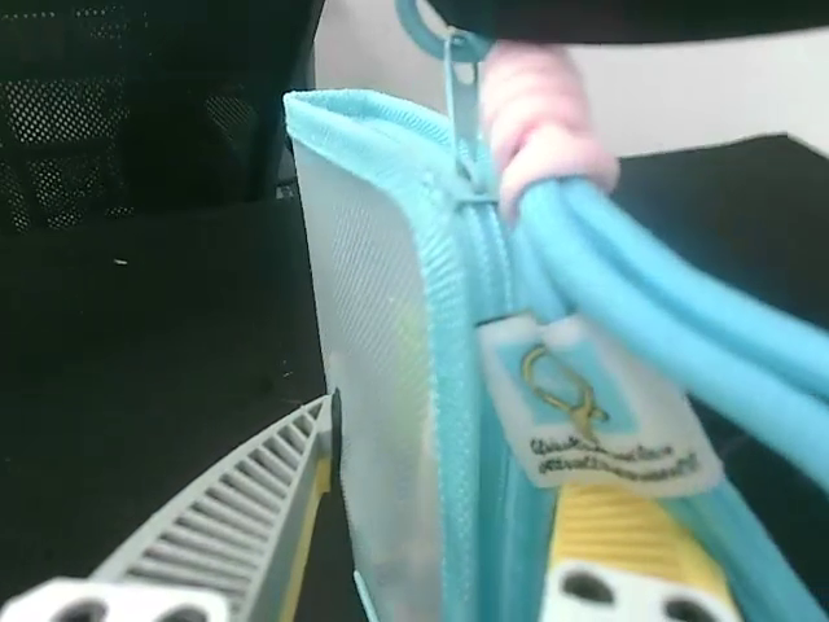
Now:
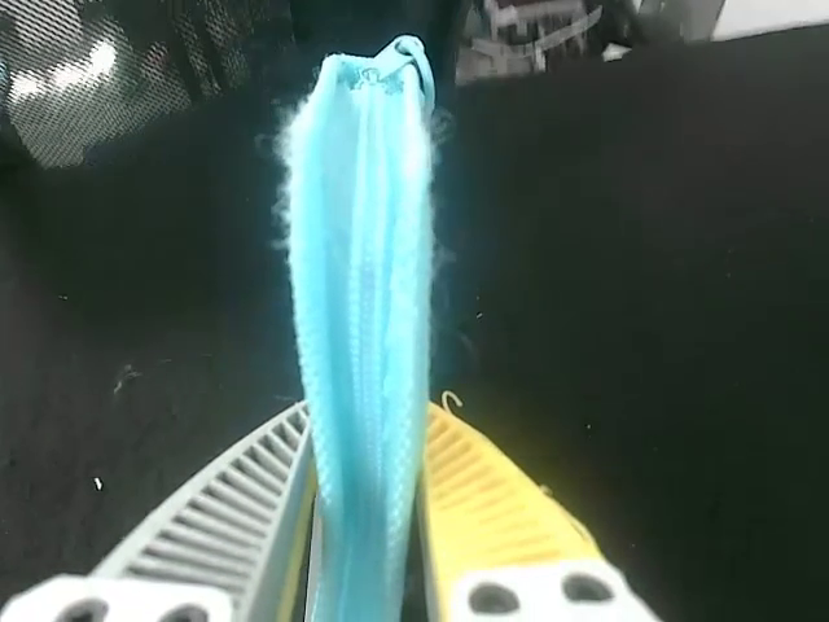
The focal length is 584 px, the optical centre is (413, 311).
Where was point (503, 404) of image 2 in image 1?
hidden
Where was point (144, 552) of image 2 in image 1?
on the gripper
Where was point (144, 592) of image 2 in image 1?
on the gripper
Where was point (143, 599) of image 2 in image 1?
on the gripper
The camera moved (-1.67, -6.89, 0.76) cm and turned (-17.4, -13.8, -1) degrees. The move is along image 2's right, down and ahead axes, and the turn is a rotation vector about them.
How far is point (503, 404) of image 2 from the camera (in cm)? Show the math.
Same point in image 1: hidden, so can't triangulate
Estimated depth ≈ 26.6 cm
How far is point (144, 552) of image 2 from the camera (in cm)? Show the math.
Same point in image 1: it moves with the camera, so can't triangulate
Estimated depth ≈ 8.1 cm
